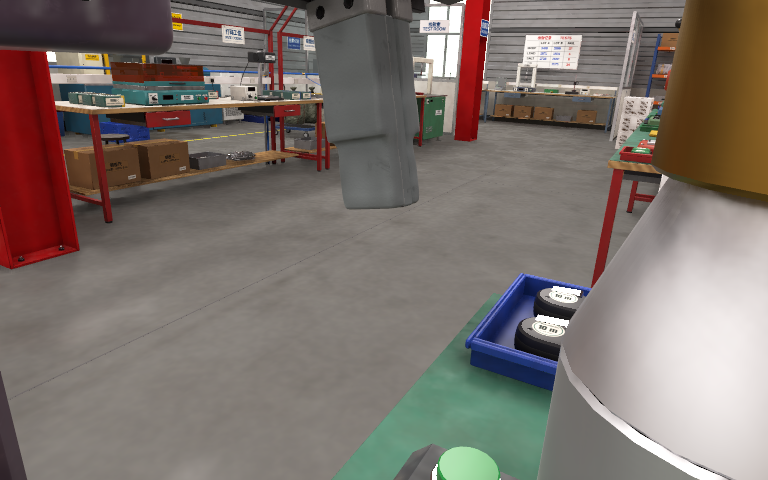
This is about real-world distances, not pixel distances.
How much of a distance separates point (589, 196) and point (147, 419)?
4560 millimetres

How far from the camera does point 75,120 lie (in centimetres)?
739.4

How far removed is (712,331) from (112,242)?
3.59m

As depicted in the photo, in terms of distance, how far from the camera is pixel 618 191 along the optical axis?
6.917 feet

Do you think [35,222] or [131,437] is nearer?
[131,437]

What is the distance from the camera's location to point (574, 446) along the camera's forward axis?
0.316ft

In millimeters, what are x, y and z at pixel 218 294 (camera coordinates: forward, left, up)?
(2522, 848, -279)

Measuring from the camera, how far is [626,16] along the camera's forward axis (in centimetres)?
1107.1

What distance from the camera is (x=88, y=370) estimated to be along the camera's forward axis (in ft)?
6.11

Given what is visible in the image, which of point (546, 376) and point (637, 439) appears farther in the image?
point (546, 376)

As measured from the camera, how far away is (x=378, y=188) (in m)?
0.20

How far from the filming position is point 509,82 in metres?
12.57

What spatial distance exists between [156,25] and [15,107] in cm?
301.7

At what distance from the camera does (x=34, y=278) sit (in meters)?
2.62

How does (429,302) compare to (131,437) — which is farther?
(429,302)

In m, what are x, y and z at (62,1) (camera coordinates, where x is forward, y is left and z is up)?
(0.301, 0.197, 0.146)

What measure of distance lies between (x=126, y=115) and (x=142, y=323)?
218.6 cm

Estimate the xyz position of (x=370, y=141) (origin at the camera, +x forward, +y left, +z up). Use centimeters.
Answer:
(19.5, 0.5, 3.9)

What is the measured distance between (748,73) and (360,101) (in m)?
0.14

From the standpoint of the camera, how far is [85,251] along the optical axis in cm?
301.2

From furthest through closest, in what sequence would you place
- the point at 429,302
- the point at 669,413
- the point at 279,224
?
the point at 279,224
the point at 429,302
the point at 669,413

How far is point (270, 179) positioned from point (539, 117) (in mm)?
8913

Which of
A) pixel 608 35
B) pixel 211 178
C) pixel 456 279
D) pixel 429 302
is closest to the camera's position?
pixel 429 302
